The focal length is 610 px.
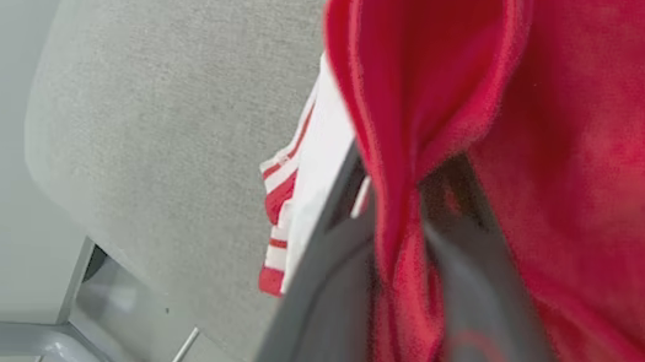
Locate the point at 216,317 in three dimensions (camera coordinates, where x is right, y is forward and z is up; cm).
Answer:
(-5.4, 33.0, -6.9)

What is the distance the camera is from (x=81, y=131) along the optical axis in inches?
19.50

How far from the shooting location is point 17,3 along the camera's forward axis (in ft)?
3.020

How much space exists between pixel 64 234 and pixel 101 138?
64.8cm

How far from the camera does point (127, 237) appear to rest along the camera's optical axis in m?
0.415

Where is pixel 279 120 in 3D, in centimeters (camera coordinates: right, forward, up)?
(-2.1, 30.5, 3.1)

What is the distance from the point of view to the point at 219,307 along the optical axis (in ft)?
1.080

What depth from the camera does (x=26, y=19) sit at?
91.6cm

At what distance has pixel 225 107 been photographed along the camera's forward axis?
1.130 feet

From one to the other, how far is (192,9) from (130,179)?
0.121 meters

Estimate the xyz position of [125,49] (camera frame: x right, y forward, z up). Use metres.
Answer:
(-0.146, 0.461, 0.099)

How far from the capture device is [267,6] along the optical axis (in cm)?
32.7

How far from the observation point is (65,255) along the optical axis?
1.061m

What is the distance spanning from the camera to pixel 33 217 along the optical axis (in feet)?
3.268
